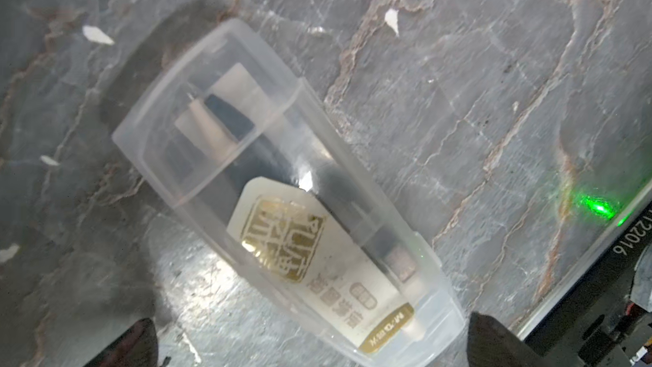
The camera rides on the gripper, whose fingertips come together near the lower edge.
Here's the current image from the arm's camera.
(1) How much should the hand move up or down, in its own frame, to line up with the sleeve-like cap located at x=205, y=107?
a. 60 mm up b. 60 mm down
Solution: a
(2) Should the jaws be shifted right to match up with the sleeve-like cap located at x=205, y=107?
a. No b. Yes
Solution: a
